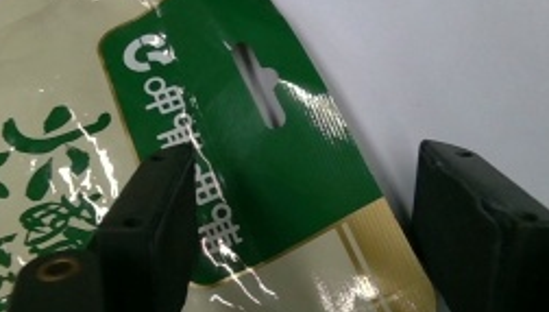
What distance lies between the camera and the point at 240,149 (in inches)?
4.42

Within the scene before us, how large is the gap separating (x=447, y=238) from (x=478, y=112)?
0.146 ft

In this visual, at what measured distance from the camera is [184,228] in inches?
3.28

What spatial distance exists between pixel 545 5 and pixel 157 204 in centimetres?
10.3

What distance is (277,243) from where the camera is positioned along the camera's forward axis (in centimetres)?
10.5

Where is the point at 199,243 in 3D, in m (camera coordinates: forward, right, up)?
(0.110, -0.017, -0.020)

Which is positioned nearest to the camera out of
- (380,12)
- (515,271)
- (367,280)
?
(515,271)

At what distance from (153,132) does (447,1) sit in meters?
0.081

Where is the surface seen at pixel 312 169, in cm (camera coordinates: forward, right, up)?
(10.6, 0.8, -0.3)

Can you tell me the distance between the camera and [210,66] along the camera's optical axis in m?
0.119

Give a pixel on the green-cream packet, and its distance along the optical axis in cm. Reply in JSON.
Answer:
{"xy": [184, 51], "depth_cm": 12.1}

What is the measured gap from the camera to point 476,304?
0.237 feet

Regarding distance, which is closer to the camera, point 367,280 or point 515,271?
point 515,271

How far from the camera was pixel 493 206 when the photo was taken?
2.68 inches

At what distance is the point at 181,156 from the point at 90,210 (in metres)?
0.036

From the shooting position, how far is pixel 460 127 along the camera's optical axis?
0.112 m

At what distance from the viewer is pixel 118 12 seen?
131mm

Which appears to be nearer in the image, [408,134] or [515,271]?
[515,271]
